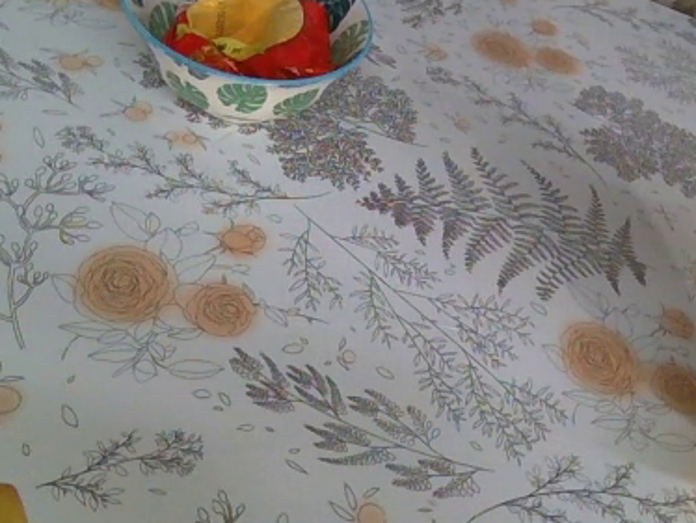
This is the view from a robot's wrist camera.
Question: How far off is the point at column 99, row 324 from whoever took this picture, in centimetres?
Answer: It's about 29.1 cm away.

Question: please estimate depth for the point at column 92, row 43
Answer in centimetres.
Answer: 39.2 cm from the camera.

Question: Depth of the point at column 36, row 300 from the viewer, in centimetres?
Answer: I'd estimate 29.1 cm.

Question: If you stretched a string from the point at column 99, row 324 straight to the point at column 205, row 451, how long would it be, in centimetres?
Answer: Close to 6.8 cm.

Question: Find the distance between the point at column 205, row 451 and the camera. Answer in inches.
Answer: Around 10.6 in.

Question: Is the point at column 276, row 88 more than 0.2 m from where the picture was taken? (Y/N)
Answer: Y

